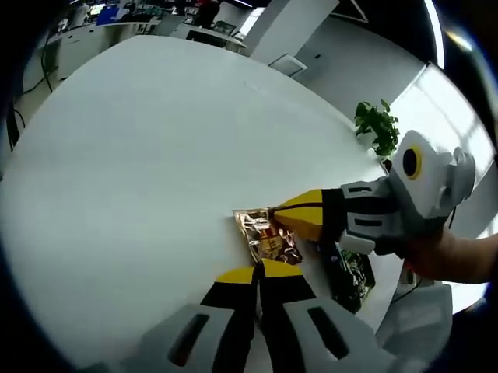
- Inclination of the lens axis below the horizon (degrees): 45
